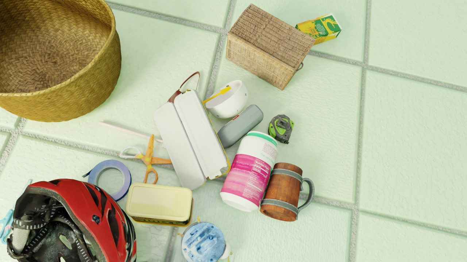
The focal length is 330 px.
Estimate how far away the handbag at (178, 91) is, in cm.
83.3
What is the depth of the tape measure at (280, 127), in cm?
81.7
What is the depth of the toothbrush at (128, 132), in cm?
78.1
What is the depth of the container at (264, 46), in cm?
84.5
